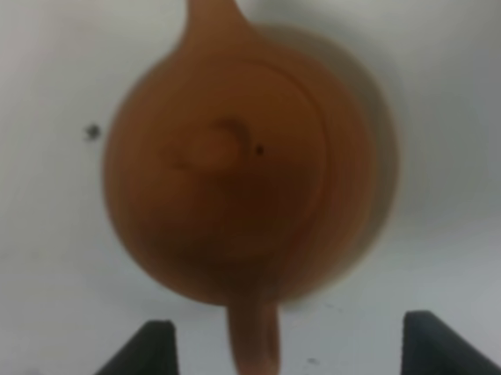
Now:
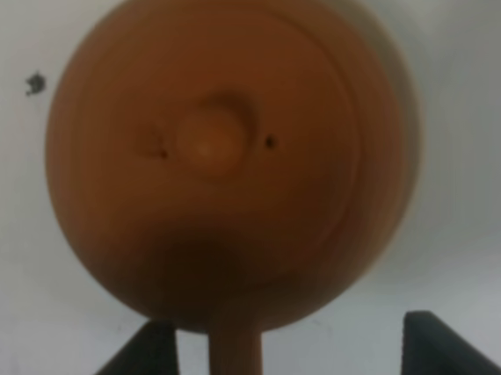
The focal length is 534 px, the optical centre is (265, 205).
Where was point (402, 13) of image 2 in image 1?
[375, 46]
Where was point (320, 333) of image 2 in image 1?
[332, 315]
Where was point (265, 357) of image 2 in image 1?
[288, 338]
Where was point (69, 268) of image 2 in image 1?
[125, 274]
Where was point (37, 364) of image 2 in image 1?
[103, 355]
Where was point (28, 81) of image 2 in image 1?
[86, 130]
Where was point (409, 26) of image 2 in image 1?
[381, 56]
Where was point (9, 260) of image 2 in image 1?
[78, 271]
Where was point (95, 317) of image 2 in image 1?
[147, 313]
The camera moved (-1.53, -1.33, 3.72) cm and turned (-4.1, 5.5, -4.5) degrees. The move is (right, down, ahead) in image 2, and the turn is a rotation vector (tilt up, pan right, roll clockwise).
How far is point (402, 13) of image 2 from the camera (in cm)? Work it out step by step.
Match in image 1: (375, 46)
Lens distortion: small
Corrected for the turn = (375, 46) rotated by (4.1, -5.5, 4.5) degrees = (338, 14)
Shift in x = 338 - 402 = -64 px
Pixels from centre = 338 - 265 = 73 px
Depth = (focal length * move right - pixels from centre * move ahead) / shift = (534 * (-1.53) - 73 * 3.72) / (-64) = (-817.02 - 271.56) / (-64) = -1088.58 / (-64) = 17.0 cm
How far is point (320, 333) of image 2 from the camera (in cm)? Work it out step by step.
Match in image 1: (332, 315)
Lens distortion: small
Corrected for the turn = (332, 315) rotated by (4.1, -5.5, 4.5) degrees = (273, 278)
Shift in y = 278 - 333 = -55 px
Pixels from centre = 278 - 205 = 73 px
Depth = (focal length * move down - pixels from centre * move ahead) / shift = (534 * (-1.33) - 73 * 3.72) / (-55) = (-710.22 - 271.56) / (-55) = -981.78 / (-55) = 17.9 cm
